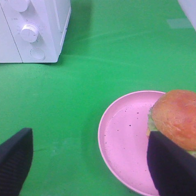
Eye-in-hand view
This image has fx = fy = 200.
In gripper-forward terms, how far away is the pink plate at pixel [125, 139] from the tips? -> Approx. 8.8 in
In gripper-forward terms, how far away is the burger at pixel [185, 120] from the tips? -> Approx. 6.6 in
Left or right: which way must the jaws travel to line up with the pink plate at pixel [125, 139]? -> Right
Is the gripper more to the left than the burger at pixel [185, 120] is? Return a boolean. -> True
